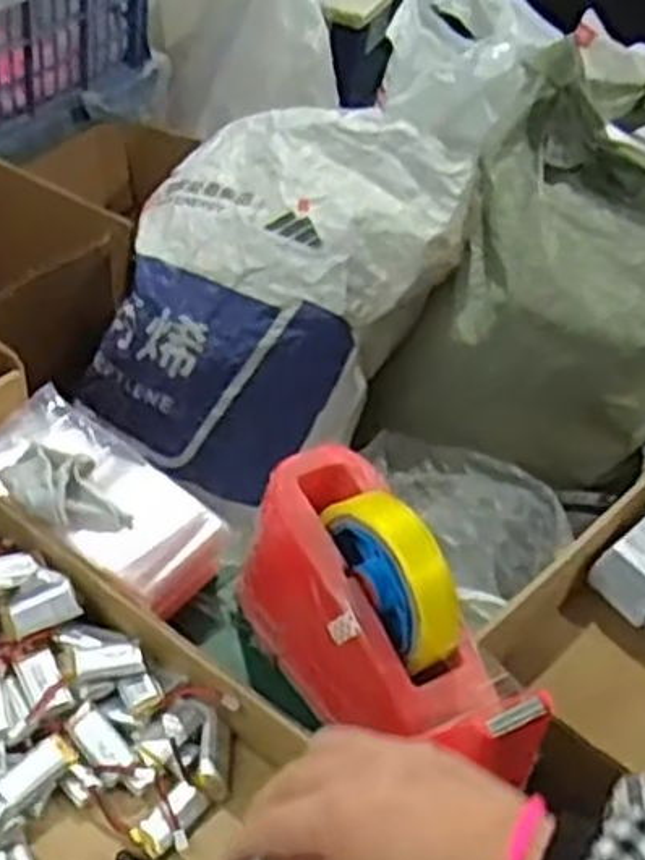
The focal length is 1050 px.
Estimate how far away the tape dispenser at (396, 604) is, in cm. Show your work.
Endpoints: (237, 606), (548, 696)
True size ~ 16.9 cm
Size in the image = sqrt((548 - 237)**2 + (696 - 606)**2) = 324 px
Distance from the camera = focal length * true size / size in the image = 1050 * 16.9 / 324 = 54.8 cm
